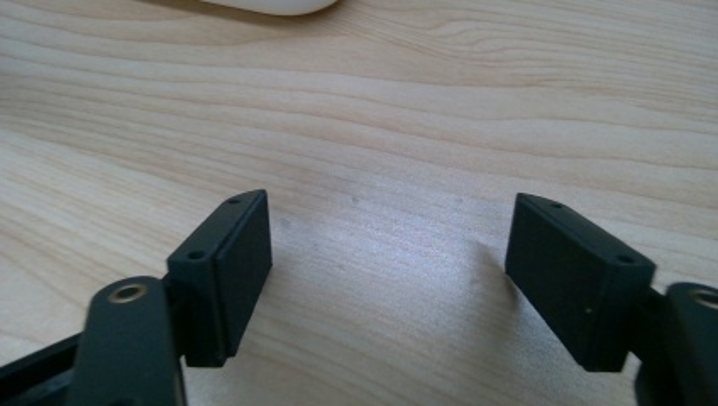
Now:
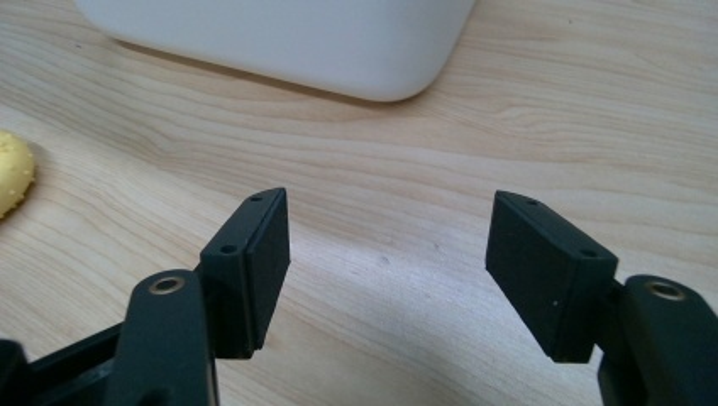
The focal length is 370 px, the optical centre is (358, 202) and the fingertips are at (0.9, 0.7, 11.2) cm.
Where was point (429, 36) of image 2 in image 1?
out of view
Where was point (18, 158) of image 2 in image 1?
out of view
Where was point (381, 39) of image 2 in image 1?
out of view
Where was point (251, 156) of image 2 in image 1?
[105, 93]
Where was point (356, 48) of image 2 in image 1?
out of view
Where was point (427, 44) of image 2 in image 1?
out of view
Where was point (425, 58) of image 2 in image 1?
out of view
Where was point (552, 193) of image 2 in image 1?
[502, 125]
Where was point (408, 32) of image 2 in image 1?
out of view
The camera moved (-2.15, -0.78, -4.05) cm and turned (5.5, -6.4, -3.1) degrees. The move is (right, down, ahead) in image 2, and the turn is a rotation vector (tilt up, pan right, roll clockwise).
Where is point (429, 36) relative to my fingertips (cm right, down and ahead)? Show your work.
Same point in image 1: out of view, so can't triangulate
Depth ≈ 16.5 cm
Right of the camera = (x − centre x) × depth / focal length = (429 − 358) × 16.5 / 370 = 3.2 cm
Down from the camera = (y − centre y) × depth / focal length = (36 − 202) × 16.5 / 370 = -7.4 cm
Offset = (right, down, depth) − fingertips = (3.2, -7.4, 16.5) − (0.9, 0.7, 11.2) = (2.3, -8.1, 5.3) cm
Between the fingers? no
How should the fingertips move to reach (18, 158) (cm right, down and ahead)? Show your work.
Same point in image 1: out of view, so can't triangulate
Depth ≈ 17.8 cm
Right of the camera ≈ -16.5 cm
Down from the camera ≈ -2.2 cm
Offset = (right, down, depth) − fingertips = (-16.5, -2.2, 17.8) − (0.9, 0.7, 11.2) = (-17.4, -2.9, 6.6) cm
Between the fingers? no
